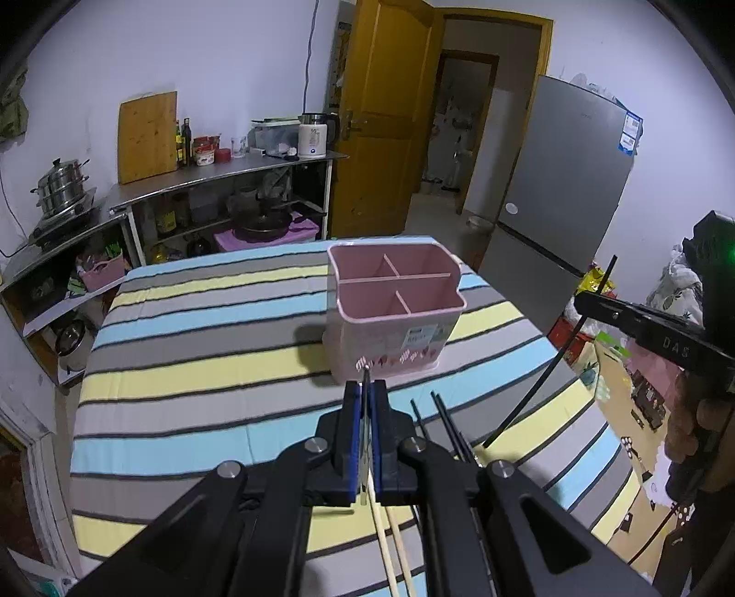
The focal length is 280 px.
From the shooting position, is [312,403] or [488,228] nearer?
[312,403]

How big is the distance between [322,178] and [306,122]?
37.4cm

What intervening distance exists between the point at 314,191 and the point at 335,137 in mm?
383

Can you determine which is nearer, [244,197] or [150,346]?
[150,346]

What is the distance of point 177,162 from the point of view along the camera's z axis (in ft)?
3.414

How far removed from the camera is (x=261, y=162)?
1144 millimetres

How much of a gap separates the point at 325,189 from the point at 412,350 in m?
1.352

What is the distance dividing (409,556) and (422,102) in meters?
2.248

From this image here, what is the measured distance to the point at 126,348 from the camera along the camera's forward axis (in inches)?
12.02

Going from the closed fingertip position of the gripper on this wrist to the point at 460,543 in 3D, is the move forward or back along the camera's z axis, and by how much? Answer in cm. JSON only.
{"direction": "back", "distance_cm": 8.8}

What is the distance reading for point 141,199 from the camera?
75.7 cm

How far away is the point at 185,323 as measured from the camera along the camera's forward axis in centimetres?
36.4

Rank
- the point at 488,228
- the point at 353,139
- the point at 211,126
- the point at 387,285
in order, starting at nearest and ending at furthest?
the point at 387,285 → the point at 211,126 → the point at 353,139 → the point at 488,228

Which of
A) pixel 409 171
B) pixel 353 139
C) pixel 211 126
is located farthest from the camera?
pixel 409 171

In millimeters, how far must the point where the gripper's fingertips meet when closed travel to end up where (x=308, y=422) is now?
191

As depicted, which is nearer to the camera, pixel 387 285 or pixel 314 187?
pixel 387 285

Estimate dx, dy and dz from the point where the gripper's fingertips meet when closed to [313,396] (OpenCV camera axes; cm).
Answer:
(-5.8, 5.9, 18.8)

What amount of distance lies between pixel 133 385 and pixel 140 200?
0.903m

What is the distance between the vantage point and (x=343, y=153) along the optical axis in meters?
1.437

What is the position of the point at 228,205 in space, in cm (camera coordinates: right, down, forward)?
(-75.9, -61.7, 137.0)

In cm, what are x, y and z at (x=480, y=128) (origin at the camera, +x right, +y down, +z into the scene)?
(125.7, -201.4, 237.1)

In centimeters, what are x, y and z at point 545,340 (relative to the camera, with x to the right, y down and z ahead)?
(32.3, 4.5, 42.7)

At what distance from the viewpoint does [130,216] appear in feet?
2.478

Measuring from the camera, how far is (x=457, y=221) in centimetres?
283.3

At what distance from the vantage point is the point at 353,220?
1.830 meters

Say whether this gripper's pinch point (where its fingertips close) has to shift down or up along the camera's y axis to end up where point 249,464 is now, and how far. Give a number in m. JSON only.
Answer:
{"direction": "down", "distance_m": 0.115}

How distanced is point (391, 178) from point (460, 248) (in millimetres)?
899
